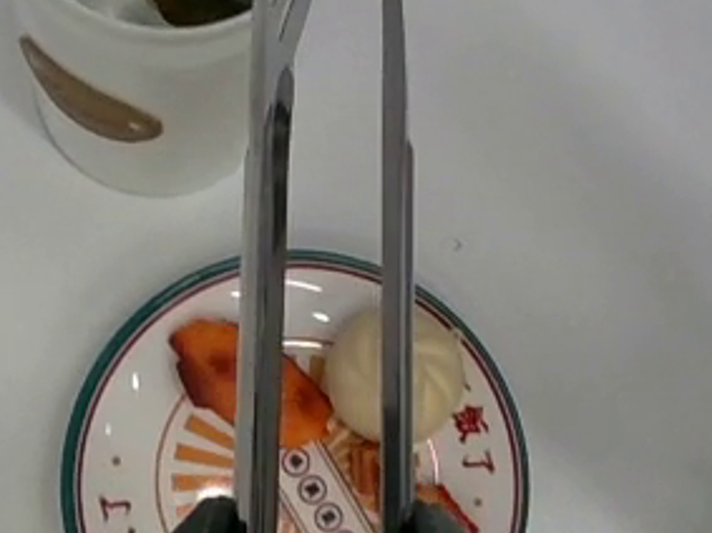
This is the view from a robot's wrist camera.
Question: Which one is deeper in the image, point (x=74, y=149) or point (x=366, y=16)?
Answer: point (x=366, y=16)

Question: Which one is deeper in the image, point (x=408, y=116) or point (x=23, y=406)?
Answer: point (x=408, y=116)

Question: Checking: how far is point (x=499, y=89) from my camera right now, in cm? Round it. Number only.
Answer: 49

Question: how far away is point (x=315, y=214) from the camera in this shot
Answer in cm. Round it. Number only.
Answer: 46

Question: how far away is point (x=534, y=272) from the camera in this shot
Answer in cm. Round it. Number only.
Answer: 47

